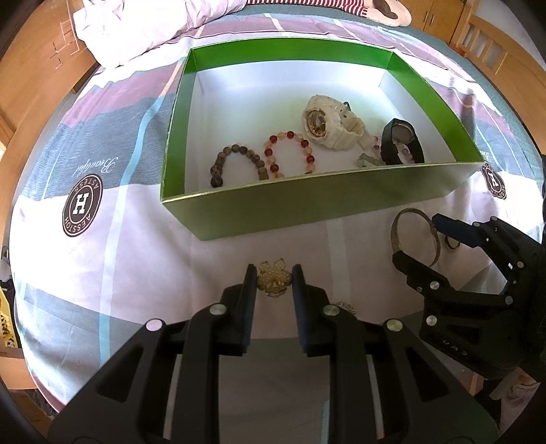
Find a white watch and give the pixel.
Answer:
(329, 124)

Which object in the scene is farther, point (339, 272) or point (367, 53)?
point (367, 53)

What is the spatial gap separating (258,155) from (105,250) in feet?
0.58

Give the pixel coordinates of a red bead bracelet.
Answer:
[290, 153]

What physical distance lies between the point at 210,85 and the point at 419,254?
0.30 metres

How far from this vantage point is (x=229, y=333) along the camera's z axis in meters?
0.07

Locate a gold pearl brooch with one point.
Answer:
[273, 280]

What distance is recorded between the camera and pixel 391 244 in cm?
16.2

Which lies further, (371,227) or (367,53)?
(367,53)

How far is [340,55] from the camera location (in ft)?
0.67

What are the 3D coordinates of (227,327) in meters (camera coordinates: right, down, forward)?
(-0.017, 0.042, 0.072)

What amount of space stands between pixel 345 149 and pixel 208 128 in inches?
5.77

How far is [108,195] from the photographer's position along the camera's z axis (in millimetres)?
175

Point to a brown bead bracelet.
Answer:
[235,164]

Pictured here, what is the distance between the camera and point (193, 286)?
14.7 cm

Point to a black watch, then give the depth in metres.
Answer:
(402, 139), 0.196 metres

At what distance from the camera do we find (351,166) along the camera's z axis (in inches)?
7.51

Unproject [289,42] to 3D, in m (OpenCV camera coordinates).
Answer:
(0.020, -0.205, 0.183)

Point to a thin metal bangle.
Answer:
[414, 235]

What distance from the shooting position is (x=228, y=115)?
21.4 centimetres

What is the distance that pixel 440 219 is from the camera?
0.490 feet

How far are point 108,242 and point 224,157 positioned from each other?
5.58 inches

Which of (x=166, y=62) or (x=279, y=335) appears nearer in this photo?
(x=279, y=335)
